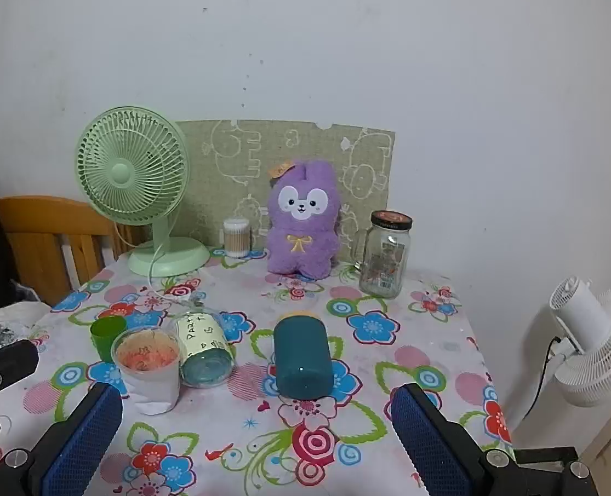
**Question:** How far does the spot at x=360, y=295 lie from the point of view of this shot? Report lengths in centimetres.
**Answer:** 59.6 cm

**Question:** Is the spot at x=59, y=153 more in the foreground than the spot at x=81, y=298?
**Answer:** No

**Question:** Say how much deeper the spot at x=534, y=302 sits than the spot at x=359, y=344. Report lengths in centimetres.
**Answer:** 24.4 cm

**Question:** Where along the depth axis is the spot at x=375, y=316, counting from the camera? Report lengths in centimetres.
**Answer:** 53.6 cm

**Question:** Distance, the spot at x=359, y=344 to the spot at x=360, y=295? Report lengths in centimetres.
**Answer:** 14.3 cm

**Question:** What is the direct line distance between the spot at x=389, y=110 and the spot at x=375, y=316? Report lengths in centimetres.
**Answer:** 39.5 cm

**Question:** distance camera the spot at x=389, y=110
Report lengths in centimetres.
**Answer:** 61.8 cm

